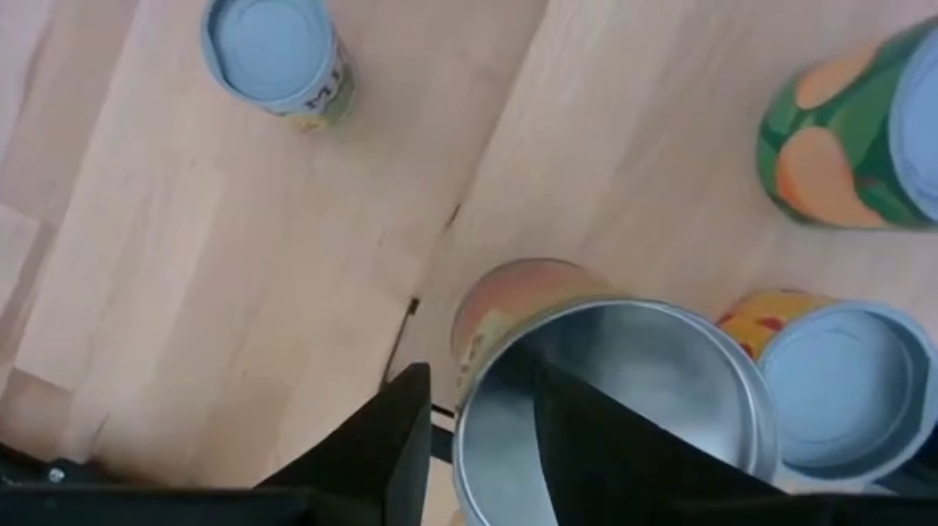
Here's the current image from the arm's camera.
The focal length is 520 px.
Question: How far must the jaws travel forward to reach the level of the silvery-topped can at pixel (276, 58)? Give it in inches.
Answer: 7.1 inches

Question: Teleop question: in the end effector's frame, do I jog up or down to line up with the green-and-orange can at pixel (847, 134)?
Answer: up

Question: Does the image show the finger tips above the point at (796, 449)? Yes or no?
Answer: yes

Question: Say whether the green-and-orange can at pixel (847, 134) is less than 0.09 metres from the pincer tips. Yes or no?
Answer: no

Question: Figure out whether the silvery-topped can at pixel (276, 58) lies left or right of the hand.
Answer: left

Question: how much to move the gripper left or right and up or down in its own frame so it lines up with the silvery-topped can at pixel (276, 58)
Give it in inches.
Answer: 3.4 inches to the left; 3.1 inches up

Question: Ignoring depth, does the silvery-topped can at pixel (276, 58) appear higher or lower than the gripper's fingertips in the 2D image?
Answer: higher

